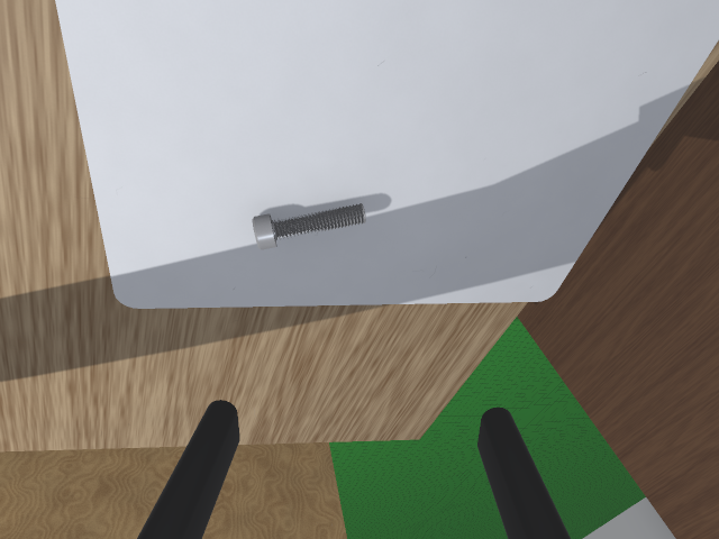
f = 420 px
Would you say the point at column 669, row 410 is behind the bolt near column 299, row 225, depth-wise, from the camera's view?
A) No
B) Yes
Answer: B
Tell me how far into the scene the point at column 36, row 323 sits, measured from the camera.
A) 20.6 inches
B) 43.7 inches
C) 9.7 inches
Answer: C
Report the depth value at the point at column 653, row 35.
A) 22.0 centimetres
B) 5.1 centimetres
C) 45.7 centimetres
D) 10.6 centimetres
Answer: A
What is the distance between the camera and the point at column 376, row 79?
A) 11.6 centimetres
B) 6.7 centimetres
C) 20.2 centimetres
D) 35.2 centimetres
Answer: C
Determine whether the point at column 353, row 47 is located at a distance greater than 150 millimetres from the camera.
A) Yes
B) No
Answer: A
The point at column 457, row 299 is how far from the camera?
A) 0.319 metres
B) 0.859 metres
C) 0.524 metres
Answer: A
